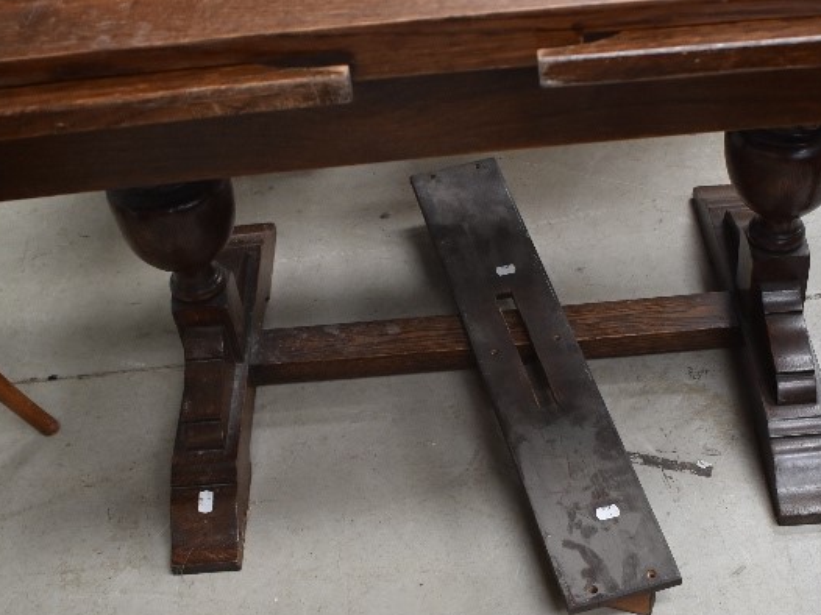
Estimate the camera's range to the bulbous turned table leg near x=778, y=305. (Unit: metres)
2.05
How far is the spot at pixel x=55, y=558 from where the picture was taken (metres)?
2.00
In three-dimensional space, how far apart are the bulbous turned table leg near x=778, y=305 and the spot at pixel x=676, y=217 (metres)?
0.38
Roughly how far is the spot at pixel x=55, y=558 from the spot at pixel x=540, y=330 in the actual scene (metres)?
0.66
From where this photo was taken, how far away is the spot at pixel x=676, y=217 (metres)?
2.40
